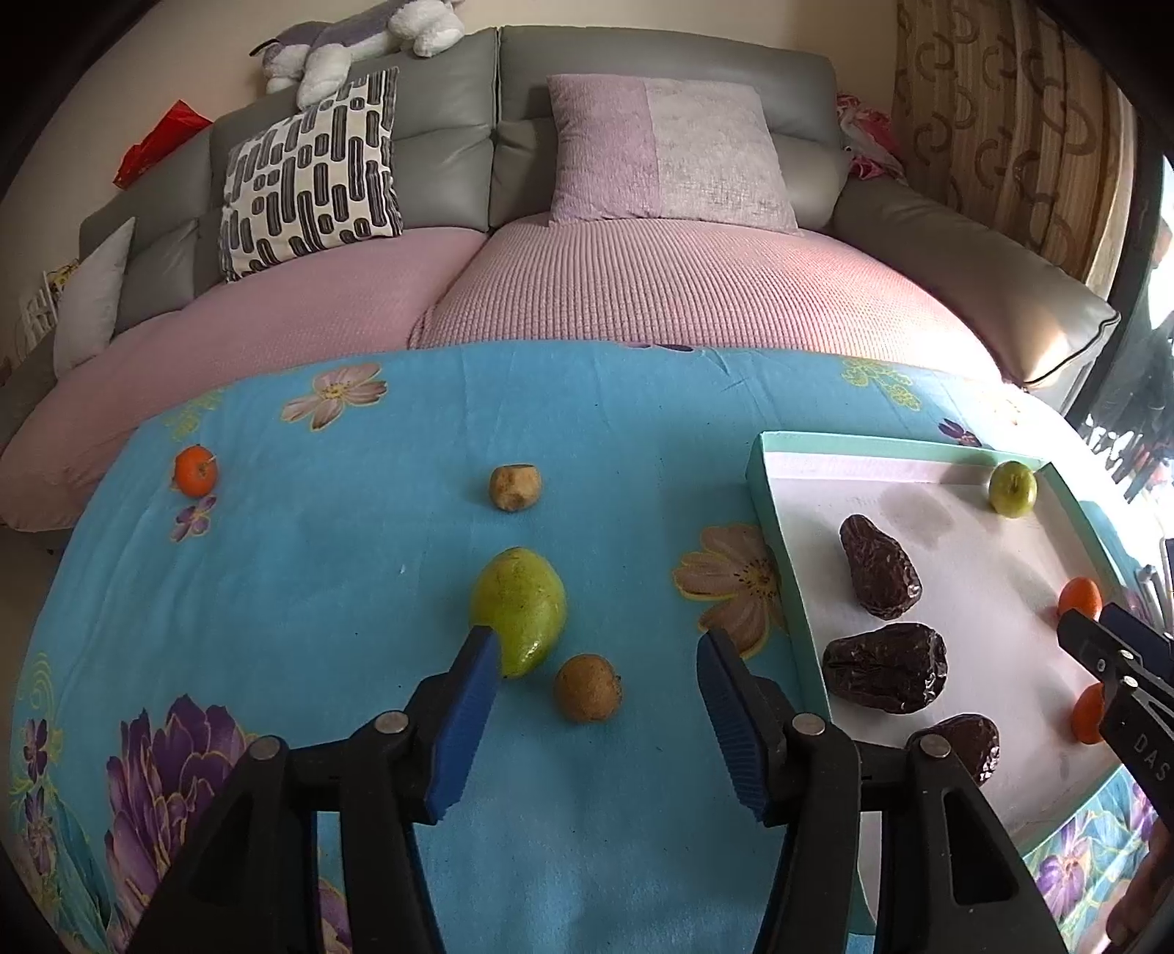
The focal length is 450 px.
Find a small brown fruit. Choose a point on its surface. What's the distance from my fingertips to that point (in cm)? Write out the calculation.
Where the fingertips would meet: pixel (594, 635), depth ≈ 13.1 cm
Small brown fruit: pixel (588, 693), depth ≈ 14.6 cm
Forward = object depth - fingertip depth = 14.6 - 13.1 = 1.5 cm
Right of the fingertips ≈ -0.2 cm
Down from the fingertips ≈ 2.5 cm
Distance = √(forward² + right² + down²) = √(1.5² + (-0.2)² + 2.5²) = 2.9 cm
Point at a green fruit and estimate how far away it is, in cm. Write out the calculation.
Position in the image: (519, 597)
Edge pixels: (490, 561), (547, 652)
Span in the image = √((547 - 490)² + (652 - 561)²) = 107 px
Real span ≈ 4.1 cm
Depth = focal length × real span / span in the image = 450 × 4.1 / 107 = 17.2 cm
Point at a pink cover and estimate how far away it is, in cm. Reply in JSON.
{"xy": [352, 299], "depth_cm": 43.3}
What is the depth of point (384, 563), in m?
0.20
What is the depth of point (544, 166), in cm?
64.8
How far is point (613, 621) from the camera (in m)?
0.19
